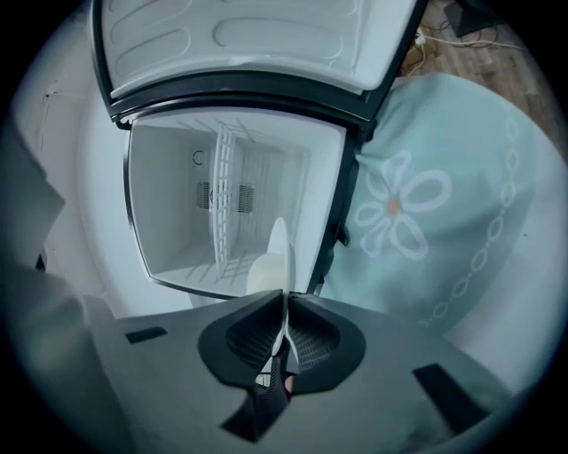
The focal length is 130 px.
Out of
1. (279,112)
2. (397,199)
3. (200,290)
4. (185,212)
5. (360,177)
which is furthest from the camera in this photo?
(185,212)

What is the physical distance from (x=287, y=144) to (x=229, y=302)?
0.35 metres

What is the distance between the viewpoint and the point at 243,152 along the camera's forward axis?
36.0 centimetres

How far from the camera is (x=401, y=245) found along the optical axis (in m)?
0.13

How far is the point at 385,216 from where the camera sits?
15.6cm

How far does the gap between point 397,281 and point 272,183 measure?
1.246 feet

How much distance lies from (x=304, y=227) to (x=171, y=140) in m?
0.42

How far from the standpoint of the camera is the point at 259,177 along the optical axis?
393 millimetres

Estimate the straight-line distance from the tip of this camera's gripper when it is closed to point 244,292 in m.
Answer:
0.24

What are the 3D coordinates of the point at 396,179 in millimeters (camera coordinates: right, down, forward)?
(144, -58, 139)

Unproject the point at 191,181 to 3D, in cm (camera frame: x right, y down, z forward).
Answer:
(-30.8, -14.3, 38.0)

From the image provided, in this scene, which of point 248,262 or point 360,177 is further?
point 248,262

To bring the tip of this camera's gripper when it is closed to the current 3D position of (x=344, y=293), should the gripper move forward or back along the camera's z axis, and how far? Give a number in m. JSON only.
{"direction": "forward", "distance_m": 0.117}

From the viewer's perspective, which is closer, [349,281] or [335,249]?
[349,281]

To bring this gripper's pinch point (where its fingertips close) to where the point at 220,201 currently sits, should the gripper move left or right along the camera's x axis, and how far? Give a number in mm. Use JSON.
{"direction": "left", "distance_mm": 130}

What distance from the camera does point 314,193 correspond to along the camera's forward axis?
0.29 meters

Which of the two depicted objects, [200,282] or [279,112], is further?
[200,282]

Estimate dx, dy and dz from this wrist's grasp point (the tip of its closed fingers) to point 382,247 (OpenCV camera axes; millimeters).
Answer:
(139, -22, 51)

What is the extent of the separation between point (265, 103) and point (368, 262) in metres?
0.28

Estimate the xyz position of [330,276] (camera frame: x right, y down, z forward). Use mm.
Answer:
(104, 116, 283)

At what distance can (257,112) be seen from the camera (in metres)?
0.17

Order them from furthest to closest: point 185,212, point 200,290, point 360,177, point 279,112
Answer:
point 185,212
point 200,290
point 360,177
point 279,112

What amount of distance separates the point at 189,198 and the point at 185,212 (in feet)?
0.17

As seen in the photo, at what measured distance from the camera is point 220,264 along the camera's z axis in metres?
0.31

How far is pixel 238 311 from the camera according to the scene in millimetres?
65

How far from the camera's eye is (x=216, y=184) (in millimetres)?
229

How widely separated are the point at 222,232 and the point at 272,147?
273 mm
